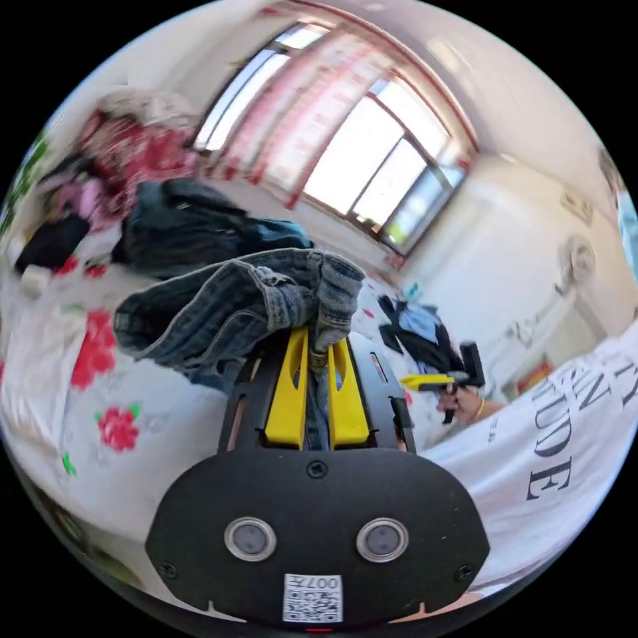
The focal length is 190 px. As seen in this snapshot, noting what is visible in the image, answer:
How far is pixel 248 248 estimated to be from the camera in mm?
583

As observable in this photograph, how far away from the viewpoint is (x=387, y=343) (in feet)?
2.836

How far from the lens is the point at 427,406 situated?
2.161 feet

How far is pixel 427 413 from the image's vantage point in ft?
2.042

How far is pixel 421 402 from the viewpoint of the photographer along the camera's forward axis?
0.658 m

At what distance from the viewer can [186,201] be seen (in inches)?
14.29

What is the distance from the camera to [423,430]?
54.5 centimetres
